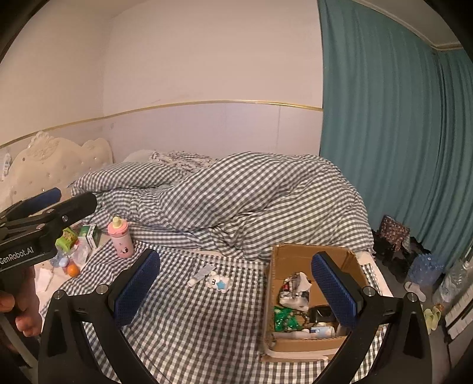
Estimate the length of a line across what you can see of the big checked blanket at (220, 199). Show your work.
Actual size ~ 33.9 cm
Edge pixels: (217, 159), (225, 255)
Size in pixels = sqrt((225 - 217)**2 + (255 - 159)**2) = 96 px
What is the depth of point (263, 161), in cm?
61.0
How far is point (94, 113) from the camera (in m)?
1.274
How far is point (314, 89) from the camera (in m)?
1.078
